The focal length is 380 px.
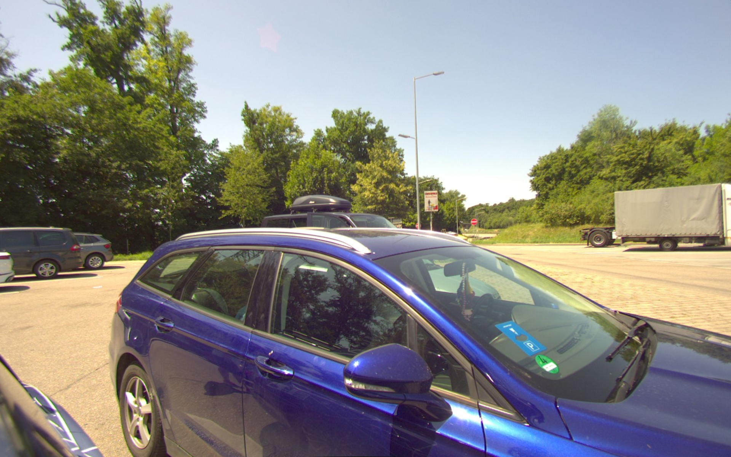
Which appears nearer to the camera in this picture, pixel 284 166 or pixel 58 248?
pixel 58 248

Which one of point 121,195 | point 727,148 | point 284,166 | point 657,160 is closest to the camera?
point 121,195

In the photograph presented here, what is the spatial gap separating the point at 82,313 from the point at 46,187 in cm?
2413

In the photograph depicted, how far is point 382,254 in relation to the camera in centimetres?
251

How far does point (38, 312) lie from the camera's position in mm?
7356

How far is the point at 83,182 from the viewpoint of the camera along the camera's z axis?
2651cm

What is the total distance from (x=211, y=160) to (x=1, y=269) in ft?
102

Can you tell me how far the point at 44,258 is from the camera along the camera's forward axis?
41.5 feet

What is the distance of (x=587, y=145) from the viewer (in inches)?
1892

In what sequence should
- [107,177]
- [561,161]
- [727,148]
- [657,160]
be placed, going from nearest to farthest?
[107,177] → [727,148] → [657,160] → [561,161]

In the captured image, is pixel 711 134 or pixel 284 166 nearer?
pixel 711 134

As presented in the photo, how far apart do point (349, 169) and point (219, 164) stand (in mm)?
30541

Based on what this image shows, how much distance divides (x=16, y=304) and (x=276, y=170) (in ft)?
127

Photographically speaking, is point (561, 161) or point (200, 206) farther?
point (561, 161)

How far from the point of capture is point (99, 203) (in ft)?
80.6

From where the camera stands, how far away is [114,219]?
91.6 ft

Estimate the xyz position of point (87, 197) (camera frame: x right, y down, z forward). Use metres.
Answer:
(-17.10, -1.83, 23.89)

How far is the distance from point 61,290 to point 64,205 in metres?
18.1

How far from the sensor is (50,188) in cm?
2458

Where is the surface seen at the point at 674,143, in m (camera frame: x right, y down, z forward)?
(29.60, -7.66, 35.77)

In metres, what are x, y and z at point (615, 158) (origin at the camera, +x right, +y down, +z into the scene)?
(25.95, -6.80, 38.58)

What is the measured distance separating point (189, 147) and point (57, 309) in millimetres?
32146

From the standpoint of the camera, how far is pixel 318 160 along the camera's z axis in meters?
37.1
